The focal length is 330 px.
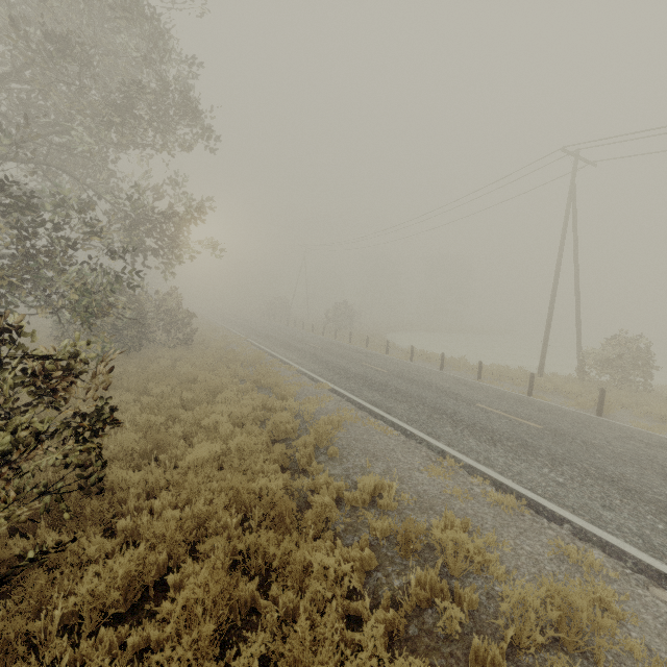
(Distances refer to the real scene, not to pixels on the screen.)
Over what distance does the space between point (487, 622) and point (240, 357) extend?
15086mm

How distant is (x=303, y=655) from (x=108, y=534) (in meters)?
3.59

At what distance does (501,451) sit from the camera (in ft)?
26.2

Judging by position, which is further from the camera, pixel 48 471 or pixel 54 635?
pixel 48 471

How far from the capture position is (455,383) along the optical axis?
14938 mm

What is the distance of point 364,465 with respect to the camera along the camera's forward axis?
7348mm

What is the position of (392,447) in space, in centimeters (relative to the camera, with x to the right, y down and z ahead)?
(147, 286, 834)

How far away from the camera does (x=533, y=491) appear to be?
6.41 m

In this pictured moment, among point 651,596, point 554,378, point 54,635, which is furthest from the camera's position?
point 554,378

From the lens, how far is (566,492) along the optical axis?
252 inches

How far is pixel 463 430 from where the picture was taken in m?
9.17

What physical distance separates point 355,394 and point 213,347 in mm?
11163

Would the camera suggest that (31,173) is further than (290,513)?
Yes

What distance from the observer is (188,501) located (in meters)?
5.68

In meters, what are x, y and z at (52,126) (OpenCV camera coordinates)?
(-9.65, -7.11, 11.46)

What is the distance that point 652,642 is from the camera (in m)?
3.73

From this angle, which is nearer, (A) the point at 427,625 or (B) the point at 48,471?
(A) the point at 427,625

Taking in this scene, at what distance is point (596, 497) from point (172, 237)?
48.6 ft

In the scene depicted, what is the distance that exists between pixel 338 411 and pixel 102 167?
12846mm

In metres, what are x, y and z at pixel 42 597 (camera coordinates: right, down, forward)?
(-3.24, 2.94, 3.71)

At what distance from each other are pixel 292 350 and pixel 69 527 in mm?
16070

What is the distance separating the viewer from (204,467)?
6465mm

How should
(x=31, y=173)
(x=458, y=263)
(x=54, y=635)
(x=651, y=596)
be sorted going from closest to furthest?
(x=54, y=635), (x=651, y=596), (x=31, y=173), (x=458, y=263)
